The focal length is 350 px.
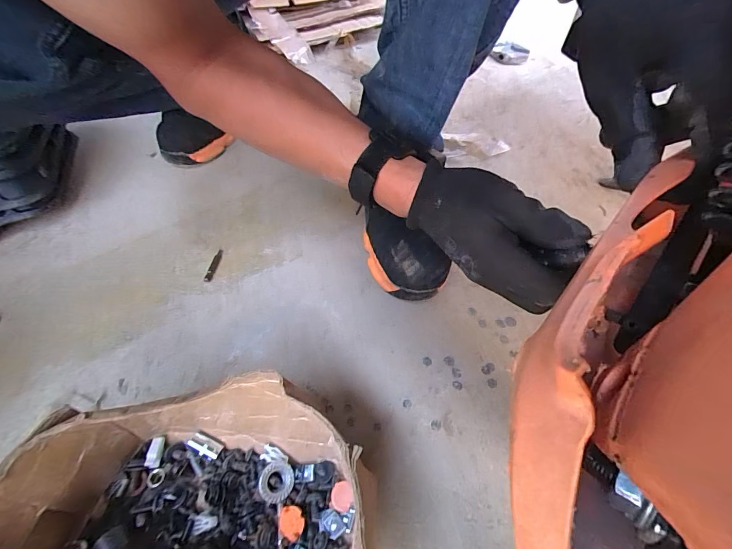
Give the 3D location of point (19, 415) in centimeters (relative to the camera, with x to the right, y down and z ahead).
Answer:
(-29.2, 11.9, 29.7)

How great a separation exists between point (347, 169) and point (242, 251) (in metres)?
0.209

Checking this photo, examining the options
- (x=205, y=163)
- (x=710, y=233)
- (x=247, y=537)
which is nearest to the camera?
(x=710, y=233)

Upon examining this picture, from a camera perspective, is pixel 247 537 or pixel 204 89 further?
pixel 204 89

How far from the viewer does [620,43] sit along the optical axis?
18.9 centimetres

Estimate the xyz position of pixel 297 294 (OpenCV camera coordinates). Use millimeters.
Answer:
(-77, 23, 393)

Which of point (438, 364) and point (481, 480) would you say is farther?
point (438, 364)

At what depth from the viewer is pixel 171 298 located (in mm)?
383

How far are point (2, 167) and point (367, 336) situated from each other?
0.465 metres

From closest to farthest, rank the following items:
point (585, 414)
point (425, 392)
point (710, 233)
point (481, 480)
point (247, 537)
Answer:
1. point (585, 414)
2. point (710, 233)
3. point (247, 537)
4. point (481, 480)
5. point (425, 392)

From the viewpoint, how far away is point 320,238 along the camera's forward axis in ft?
1.491

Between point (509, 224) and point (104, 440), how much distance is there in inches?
12.50

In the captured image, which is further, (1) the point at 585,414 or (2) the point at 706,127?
(2) the point at 706,127

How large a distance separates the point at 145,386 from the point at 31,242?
29.0 cm

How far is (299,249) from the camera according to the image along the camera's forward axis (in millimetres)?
441

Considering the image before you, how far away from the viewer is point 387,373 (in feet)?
1.092

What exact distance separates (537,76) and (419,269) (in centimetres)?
73.6

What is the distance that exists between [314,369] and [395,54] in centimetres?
28.8

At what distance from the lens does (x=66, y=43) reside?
25.3 centimetres

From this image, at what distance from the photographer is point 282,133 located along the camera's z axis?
0.292 m

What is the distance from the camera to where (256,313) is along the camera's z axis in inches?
14.80

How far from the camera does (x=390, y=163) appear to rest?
274mm

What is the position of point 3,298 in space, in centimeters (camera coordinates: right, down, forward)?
(-39.8, 2.7, 38.6)
